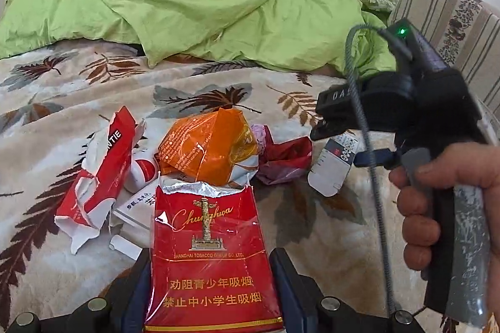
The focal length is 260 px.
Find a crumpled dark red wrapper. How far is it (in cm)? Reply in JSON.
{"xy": [282, 160], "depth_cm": 22.5}
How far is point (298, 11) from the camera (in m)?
0.49
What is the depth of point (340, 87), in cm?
17.1
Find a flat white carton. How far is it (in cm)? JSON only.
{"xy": [135, 210], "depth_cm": 16.2}
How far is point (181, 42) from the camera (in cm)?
43.2
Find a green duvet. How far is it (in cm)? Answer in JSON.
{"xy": [173, 1], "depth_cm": 38.3}
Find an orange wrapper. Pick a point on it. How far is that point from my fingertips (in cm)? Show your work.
Where the fingertips would meet: at (214, 255), depth ≈ 13.1 cm
Orange wrapper: at (211, 151), depth ≈ 16.8 cm
Ahead = object depth - fingertip depth = 16.8 - 13.1 = 3.7 cm
Right of the fingertips ≈ -0.2 cm
Down from the fingertips ≈ -5.8 cm
Straight-line distance = √(ahead² + right² + down²) = √(3.7² + (-0.2)² + (-5.8)²) = 6.9 cm
